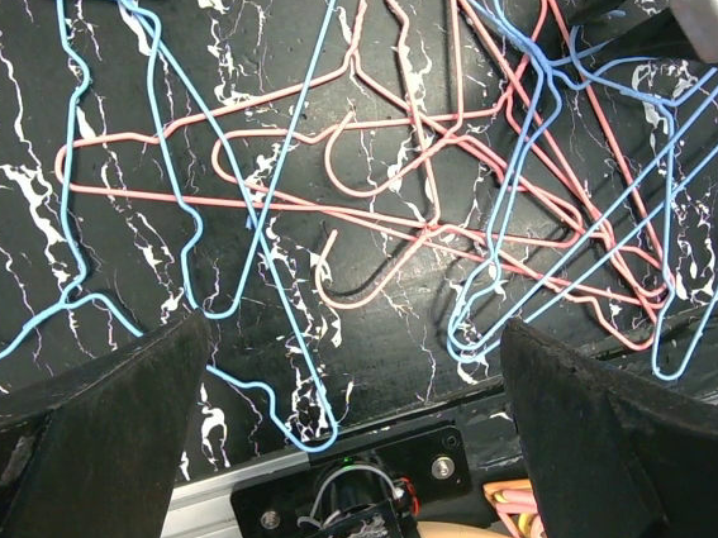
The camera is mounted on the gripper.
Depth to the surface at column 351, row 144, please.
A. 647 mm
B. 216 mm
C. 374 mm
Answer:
C
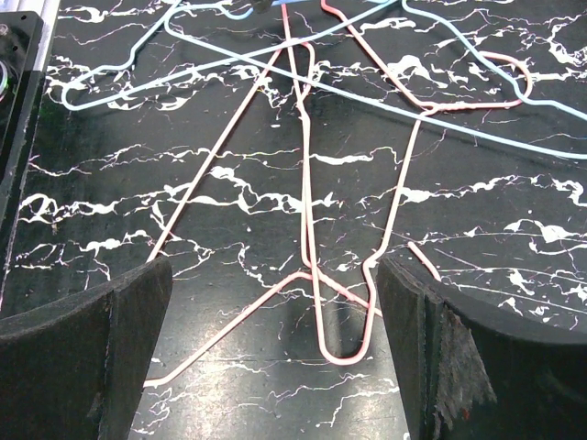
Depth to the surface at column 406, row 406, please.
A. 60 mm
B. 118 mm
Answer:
B
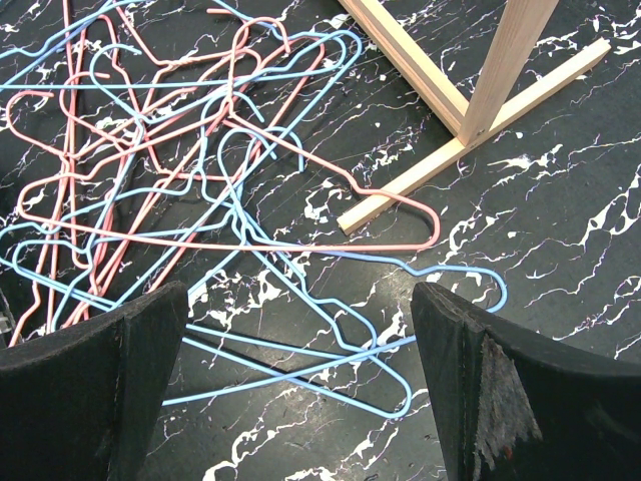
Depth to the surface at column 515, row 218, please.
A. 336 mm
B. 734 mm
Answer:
A
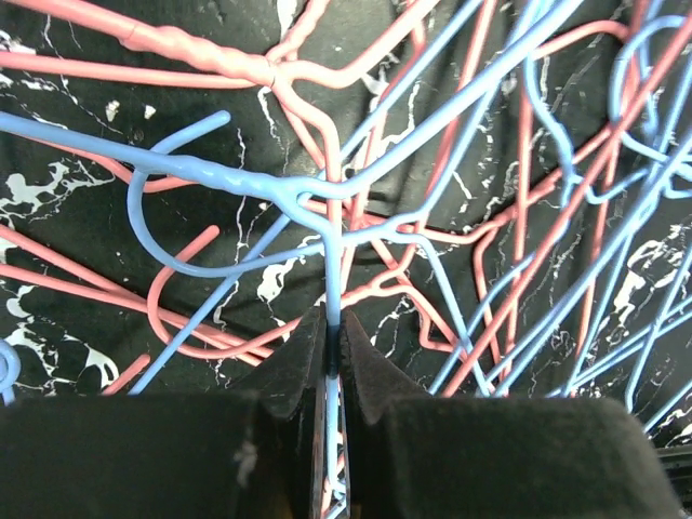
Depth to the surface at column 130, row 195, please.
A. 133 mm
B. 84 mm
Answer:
A
